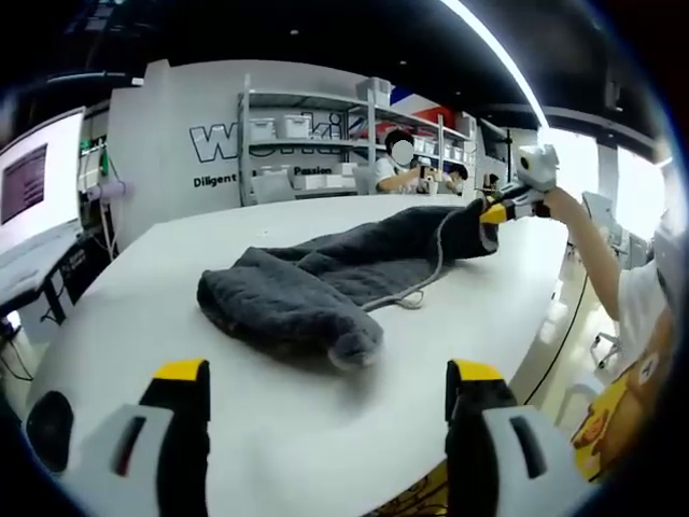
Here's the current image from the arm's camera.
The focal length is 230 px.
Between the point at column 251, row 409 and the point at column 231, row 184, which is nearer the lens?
the point at column 251, row 409
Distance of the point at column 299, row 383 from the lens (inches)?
roughly 6.7 inches
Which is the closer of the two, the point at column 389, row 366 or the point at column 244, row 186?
the point at column 389, row 366
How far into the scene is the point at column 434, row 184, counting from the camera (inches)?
roughly 62.7 inches
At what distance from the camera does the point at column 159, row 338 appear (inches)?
roughly 7.7 inches
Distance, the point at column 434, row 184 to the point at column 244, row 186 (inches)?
roughly 76.7 inches
